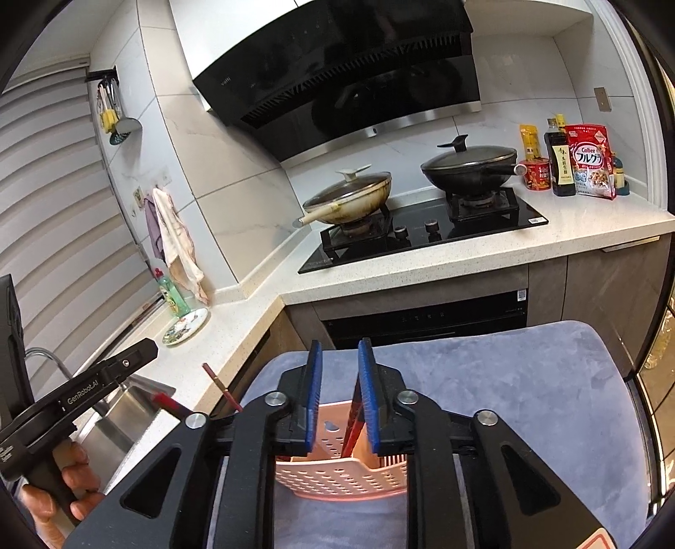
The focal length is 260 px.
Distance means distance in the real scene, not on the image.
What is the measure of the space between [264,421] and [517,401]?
365 millimetres

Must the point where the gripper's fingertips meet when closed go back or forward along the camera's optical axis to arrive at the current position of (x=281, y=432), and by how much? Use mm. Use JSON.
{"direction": "back", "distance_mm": 60}

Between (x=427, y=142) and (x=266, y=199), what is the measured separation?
2.295 feet

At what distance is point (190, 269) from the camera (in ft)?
2.464

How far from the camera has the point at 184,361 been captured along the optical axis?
0.601m

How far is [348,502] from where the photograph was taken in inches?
9.76

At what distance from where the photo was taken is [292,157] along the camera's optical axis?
1041mm

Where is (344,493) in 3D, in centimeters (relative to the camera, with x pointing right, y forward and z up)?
(0.6, 23.9, -25.0)

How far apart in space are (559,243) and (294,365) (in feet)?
2.180

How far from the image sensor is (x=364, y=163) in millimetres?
1039

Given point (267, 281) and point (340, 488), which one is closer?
point (340, 488)

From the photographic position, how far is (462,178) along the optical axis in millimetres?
619

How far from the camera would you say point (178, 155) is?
0.606 meters

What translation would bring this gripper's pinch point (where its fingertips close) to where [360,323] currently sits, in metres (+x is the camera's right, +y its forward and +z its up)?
(0.058, 0.612, -0.077)

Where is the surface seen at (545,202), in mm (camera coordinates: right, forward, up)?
(667, 619, 264)

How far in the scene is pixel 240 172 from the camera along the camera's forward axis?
863 mm

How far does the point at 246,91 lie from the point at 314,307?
0.753 meters

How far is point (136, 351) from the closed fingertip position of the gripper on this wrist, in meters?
0.160

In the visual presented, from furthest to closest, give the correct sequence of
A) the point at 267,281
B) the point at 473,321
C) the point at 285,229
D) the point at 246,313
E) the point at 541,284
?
the point at 285,229 → the point at 267,281 → the point at 246,313 → the point at 473,321 → the point at 541,284

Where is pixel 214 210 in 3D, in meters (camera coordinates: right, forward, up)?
(-0.394, 0.736, 0.232)

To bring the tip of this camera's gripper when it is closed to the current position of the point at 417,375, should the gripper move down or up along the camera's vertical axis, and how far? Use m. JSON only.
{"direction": "down", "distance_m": 0.115}

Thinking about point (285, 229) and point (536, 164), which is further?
point (285, 229)

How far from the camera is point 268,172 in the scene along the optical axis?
1027 mm

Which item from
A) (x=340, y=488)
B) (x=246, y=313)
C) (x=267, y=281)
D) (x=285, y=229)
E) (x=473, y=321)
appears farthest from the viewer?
(x=285, y=229)

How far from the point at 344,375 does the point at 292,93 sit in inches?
34.86

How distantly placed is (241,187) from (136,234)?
1.688ft

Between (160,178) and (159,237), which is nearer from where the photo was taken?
(160,178)
